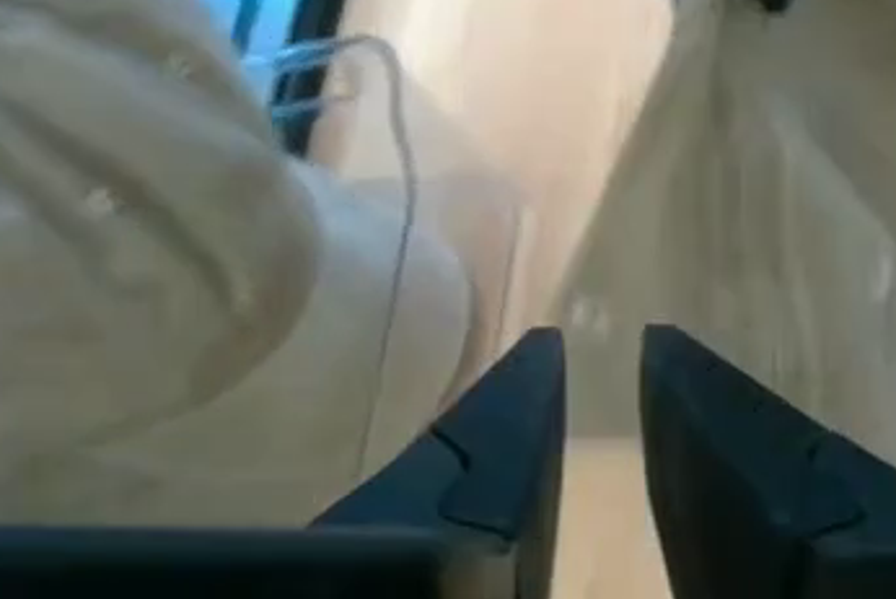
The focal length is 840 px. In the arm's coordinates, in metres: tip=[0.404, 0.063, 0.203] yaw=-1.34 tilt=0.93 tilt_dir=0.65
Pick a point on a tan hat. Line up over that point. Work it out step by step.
Tan hat: pixel (873, 216)
Going straight down, the gripper lands at: (870, 538)
Offset right in the picture ~ 0.032 m
Offset up in the picture ~ 0.044 m
Picture right, in the arm's axes = (cos(yaw), sin(yaw)) = (cos(-1.34), sin(-1.34)) = (0.229, -0.973)
Picture up, in the arm's axes = (-sin(yaw), cos(yaw)) = (0.973, 0.229)
Move = offset right * picture right + offset up * picture up = 0.032 * (0.229, -0.973) + 0.044 * (0.973, 0.229) = (0.050, -0.021) m
New position = tip + move = (0.404, 0.063) + (0.050, -0.021) = (0.454, 0.042) m
Length of the move = sqrt(0.050**2 + (-0.021)**2) = 0.054 m
Lined up already (within 0.02 m)? 0.054 >= 0.02, so no
